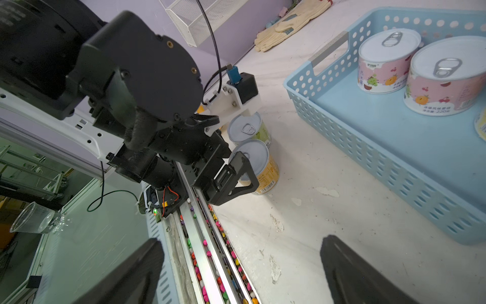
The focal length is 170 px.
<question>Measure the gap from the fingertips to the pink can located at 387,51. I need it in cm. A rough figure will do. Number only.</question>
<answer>34</answer>
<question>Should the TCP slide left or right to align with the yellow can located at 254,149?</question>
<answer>right</answer>
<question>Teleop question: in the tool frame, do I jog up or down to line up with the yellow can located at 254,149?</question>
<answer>down</answer>
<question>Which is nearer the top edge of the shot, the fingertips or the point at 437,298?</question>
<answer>the fingertips</answer>
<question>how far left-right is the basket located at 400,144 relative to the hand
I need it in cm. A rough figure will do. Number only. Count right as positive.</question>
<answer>23</answer>
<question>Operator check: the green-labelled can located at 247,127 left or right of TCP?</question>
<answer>right</answer>
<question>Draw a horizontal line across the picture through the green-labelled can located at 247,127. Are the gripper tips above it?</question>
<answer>no</answer>
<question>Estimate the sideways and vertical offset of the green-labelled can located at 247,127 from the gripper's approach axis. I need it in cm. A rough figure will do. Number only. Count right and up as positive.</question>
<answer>[1, -3]</answer>
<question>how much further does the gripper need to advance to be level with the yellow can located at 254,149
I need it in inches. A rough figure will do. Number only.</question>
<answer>8</answer>
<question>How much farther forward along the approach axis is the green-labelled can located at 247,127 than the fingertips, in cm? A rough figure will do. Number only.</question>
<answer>25</answer>
